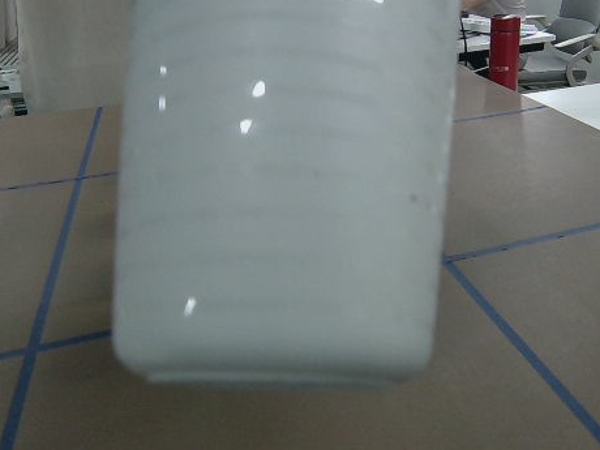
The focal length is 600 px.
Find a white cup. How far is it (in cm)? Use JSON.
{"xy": [291, 80], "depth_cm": 11.4}
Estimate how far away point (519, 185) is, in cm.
79.4
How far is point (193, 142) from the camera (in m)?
0.114
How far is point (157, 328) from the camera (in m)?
0.108
